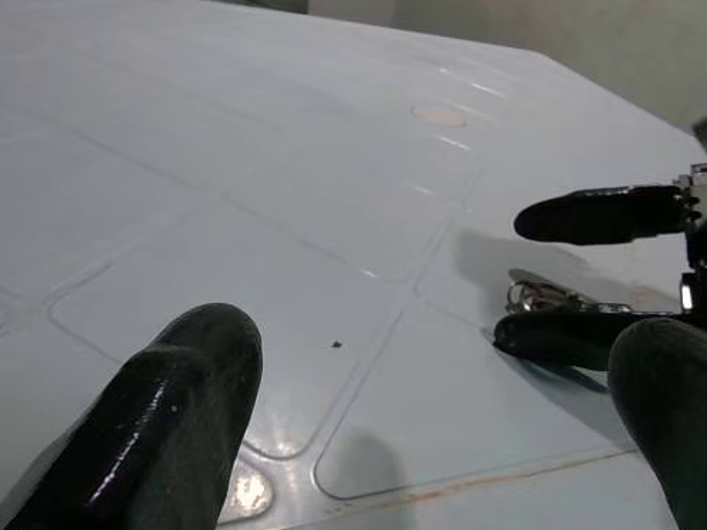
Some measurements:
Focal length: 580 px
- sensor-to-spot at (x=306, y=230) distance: 28.4 cm
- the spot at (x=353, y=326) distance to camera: 22.4 cm
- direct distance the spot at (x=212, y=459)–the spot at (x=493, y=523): 10.6 cm
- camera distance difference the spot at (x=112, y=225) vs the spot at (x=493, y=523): 10.2 cm
